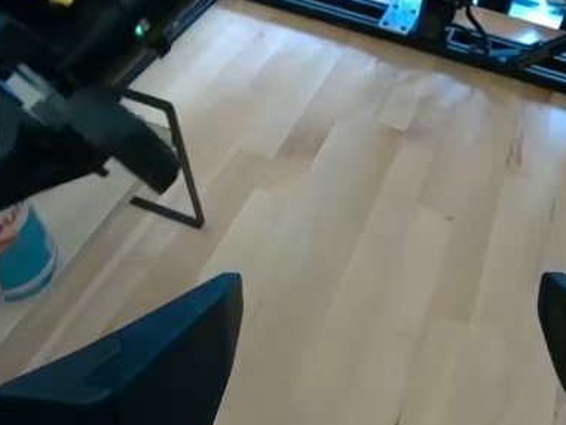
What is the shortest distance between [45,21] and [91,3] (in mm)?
24

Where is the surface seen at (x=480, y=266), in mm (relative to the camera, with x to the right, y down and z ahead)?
(222, 61, 518)

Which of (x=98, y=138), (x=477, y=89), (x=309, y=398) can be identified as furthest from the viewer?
(x=477, y=89)

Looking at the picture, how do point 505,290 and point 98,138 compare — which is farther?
point 505,290

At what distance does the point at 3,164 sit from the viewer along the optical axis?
243 mm

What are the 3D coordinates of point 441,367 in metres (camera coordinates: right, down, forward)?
(0.155, 0.151, 0.454)

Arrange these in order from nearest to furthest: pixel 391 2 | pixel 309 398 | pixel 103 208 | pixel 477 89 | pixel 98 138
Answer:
1. pixel 98 138
2. pixel 103 208
3. pixel 309 398
4. pixel 477 89
5. pixel 391 2

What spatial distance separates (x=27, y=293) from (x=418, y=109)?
20.98 inches

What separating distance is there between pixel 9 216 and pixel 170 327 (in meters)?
0.238

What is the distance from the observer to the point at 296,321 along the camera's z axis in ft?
1.596

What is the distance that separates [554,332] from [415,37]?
734 millimetres

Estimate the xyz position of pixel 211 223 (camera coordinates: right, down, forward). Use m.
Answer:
(-0.079, 0.013, 0.560)

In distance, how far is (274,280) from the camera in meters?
0.515

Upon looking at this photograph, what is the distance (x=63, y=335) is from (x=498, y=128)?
1.925 ft

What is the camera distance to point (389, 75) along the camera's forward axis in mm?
716

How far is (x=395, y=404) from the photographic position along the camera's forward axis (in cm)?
43.5

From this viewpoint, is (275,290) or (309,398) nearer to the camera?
(309,398)

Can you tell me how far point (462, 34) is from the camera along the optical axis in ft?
2.434

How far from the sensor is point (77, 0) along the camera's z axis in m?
0.243

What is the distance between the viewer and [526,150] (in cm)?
62.2

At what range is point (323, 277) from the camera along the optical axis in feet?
1.692

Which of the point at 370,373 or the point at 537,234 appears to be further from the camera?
the point at 537,234

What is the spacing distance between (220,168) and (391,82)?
0.959ft
